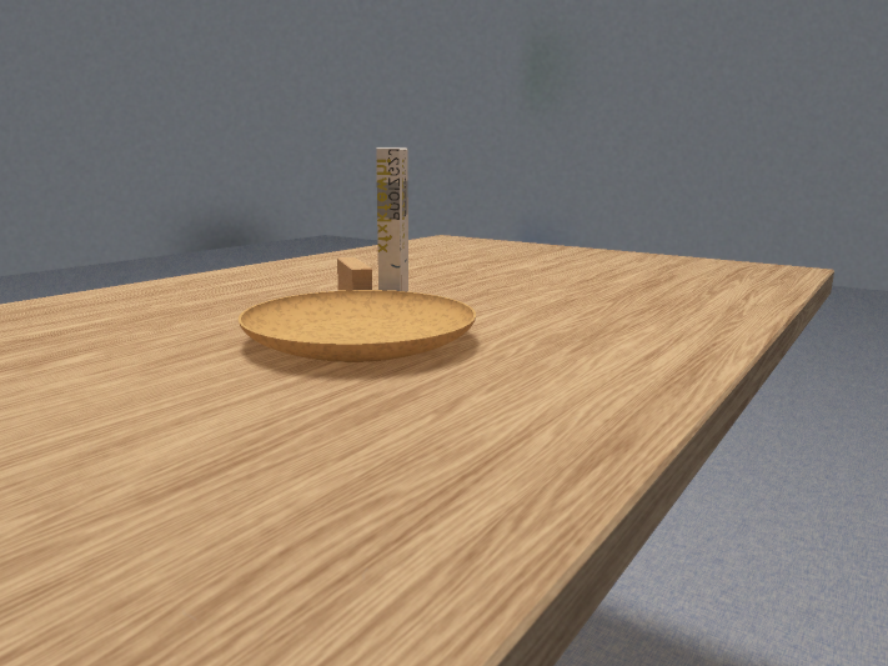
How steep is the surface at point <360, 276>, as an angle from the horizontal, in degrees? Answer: 90 deg
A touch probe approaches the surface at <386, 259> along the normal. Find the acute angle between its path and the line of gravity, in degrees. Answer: 90 deg
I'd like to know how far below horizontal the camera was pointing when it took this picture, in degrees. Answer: 15 deg
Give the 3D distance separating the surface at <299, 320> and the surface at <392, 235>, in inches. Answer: 4 inches
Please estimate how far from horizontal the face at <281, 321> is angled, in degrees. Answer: 27 deg
